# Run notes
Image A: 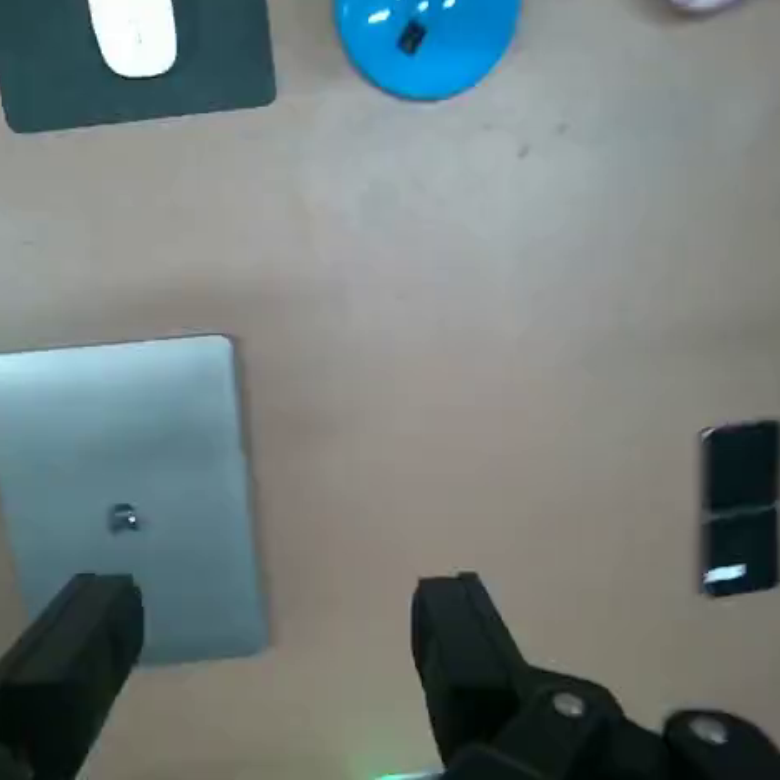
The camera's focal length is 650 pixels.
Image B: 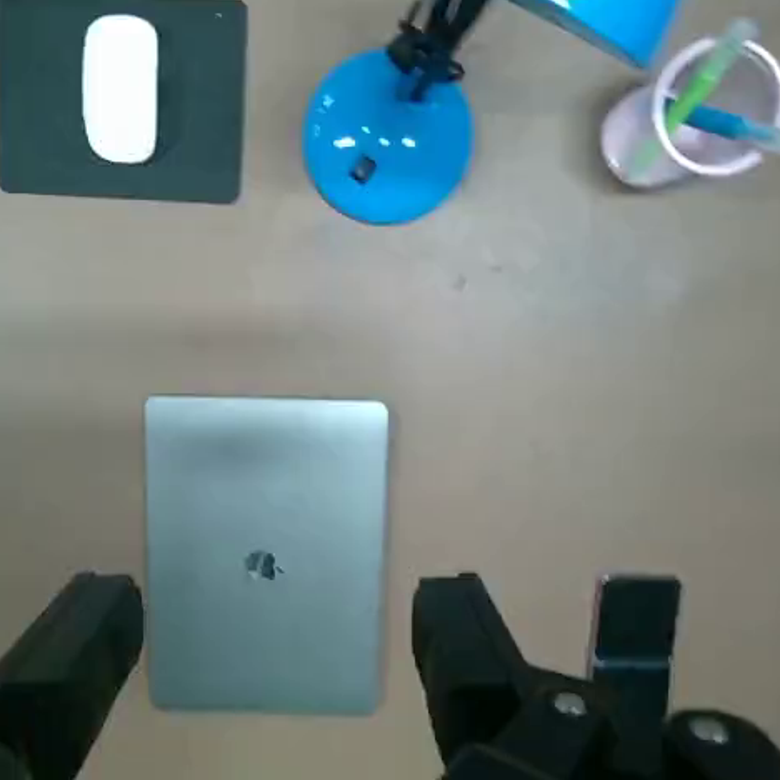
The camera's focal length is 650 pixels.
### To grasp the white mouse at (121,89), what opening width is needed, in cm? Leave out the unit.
5.9

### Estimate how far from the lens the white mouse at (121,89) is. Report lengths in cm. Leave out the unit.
50.6

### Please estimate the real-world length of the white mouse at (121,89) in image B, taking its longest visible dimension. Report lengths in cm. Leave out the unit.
11.1

